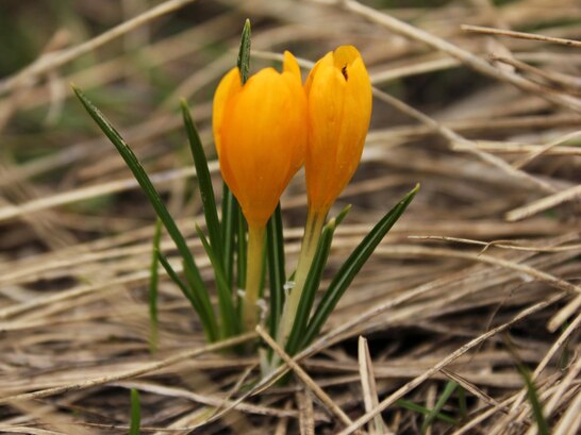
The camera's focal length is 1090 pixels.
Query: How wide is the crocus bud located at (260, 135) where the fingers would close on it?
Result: 0.021 m.
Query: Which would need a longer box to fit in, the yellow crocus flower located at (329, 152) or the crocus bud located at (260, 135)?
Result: The yellow crocus flower.
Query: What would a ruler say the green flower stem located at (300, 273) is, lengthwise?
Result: 0.036 m.
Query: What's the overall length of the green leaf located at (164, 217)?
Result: 0.074 m.
